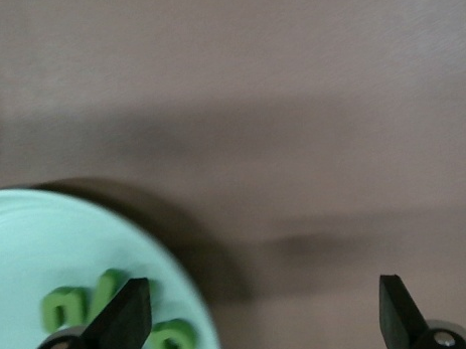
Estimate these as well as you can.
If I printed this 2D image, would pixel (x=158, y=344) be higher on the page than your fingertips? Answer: no
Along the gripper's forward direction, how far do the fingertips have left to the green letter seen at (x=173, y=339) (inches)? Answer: 2.0 in
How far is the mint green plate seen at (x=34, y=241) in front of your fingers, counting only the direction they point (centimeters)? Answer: 5.7 cm
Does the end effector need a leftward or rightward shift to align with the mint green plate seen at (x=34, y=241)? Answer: left
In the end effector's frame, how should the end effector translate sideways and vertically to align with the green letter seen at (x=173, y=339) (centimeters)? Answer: left: 5.6 cm, then down: 6.0 cm
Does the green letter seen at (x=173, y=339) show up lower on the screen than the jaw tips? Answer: yes
